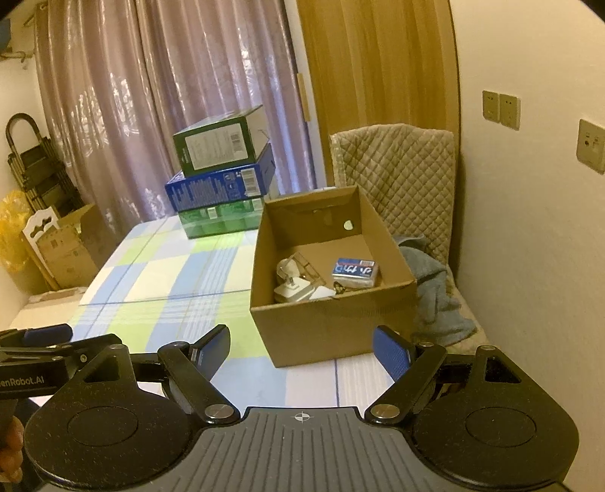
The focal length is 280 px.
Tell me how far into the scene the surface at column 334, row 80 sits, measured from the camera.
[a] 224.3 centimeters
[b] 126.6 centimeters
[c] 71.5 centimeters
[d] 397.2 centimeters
c
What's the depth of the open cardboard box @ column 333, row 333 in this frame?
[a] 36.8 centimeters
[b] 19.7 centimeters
a
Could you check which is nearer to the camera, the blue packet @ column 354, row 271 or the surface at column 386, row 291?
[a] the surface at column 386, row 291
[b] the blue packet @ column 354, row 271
a
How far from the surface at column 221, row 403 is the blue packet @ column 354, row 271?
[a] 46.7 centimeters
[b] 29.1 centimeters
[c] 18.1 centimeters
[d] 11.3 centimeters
a
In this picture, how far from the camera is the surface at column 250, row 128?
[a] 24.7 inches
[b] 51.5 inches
a
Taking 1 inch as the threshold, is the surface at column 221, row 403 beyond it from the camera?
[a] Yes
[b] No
a
